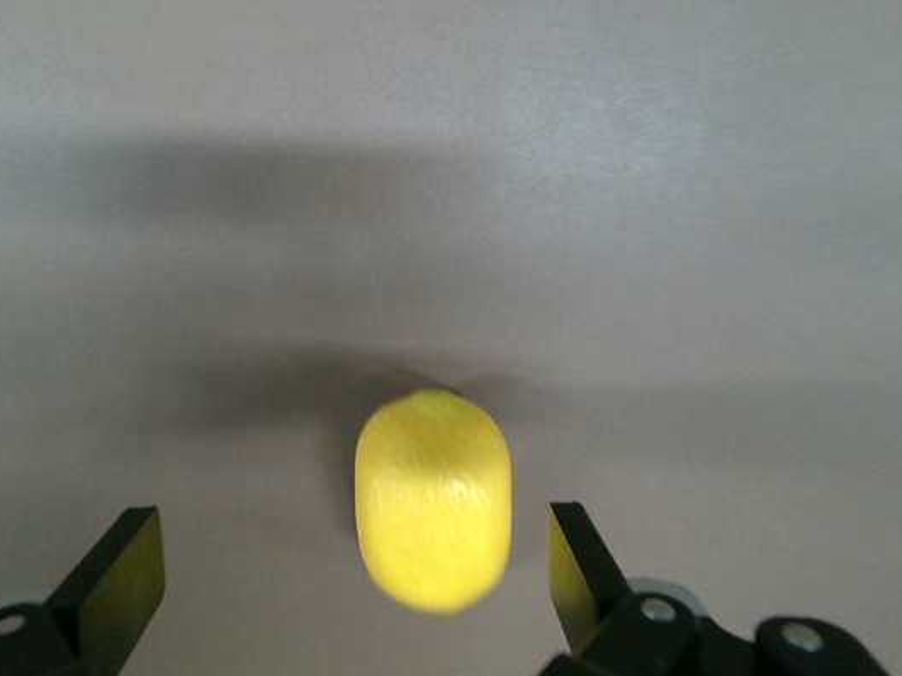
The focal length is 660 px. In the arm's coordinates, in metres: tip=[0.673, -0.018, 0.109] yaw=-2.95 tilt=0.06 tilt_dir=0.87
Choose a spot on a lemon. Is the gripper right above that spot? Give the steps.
Lemon: pixel (432, 459)
Spot straight below the gripper: (385, 375)
Error right in the picture ≈ 0.020 m
Error up in the picture ≈ -0.014 m
Picture right, in the arm's axes = (cos(yaw), sin(yaw)) = (cos(-2.95), sin(-2.95)) = (-0.982, -0.190)
Picture up, in the arm's axes = (-sin(yaw), cos(yaw)) = (0.190, -0.982)
Move = error right × picture right + error up × picture up = 0.020 × (-0.982, -0.190) + (-0.014) × (0.190, -0.982) = (-0.022, 0.010) m
Goal = tip + move = (0.673, -0.018) + (-0.022, 0.010) = (0.651, -0.008) m
Length of the move = √((-0.022)² + 0.010²) = 0.024 m
Lined up (within 0.02 m)? 0.024 ≥ 0.02, so no
